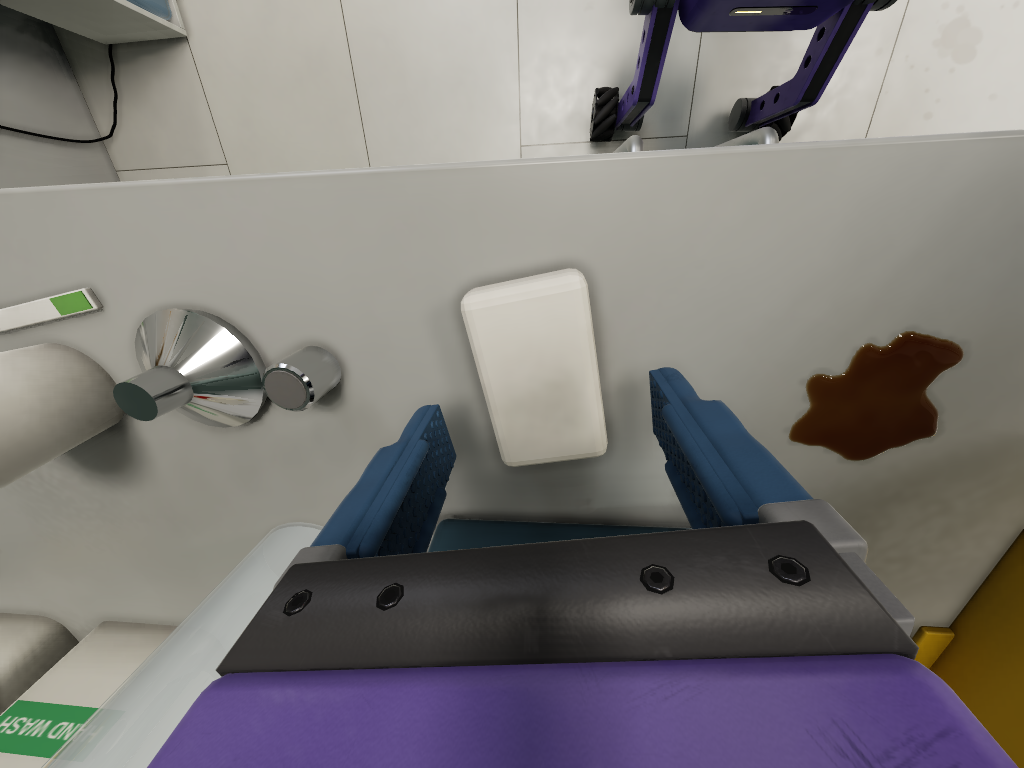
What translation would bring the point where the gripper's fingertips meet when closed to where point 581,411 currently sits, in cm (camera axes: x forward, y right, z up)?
(3.1, 2.1, 0.0)

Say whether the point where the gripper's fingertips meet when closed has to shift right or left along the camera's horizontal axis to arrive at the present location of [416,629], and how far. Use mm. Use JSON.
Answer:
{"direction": "left", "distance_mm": 28}

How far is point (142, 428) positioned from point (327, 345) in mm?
160

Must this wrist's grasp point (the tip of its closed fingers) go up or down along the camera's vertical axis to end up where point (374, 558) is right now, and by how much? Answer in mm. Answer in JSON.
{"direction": "down", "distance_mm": 20}

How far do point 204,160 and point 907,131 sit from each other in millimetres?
1739

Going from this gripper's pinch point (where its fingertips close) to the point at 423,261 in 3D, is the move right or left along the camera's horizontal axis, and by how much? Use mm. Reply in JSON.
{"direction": "left", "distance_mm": 58}

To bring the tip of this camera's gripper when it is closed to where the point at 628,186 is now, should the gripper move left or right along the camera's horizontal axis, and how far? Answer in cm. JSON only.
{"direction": "right", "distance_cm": 3.8}

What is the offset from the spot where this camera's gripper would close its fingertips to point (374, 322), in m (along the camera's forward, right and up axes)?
(0.047, -0.089, 0.048)

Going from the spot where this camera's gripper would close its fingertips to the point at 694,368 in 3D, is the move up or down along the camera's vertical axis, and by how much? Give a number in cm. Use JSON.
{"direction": "up", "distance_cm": 2.2}

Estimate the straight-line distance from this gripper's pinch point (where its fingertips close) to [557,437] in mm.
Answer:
42

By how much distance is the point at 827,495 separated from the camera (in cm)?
22.1

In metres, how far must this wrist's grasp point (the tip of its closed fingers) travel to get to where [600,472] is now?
0.097

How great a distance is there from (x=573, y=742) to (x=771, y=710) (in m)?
0.021

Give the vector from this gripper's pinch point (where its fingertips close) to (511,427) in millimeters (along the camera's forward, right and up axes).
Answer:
(38, -14, -9)

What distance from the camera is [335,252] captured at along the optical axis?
185mm

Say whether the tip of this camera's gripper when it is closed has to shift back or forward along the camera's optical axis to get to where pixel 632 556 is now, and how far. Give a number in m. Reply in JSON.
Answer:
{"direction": "back", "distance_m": 0.094}

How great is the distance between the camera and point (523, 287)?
0.162 metres

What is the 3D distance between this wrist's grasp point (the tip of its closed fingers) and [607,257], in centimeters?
8.4

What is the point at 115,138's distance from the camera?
0.978 meters

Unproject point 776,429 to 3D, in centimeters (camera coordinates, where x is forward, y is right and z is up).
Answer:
(20.5, 14.9, -2.6)
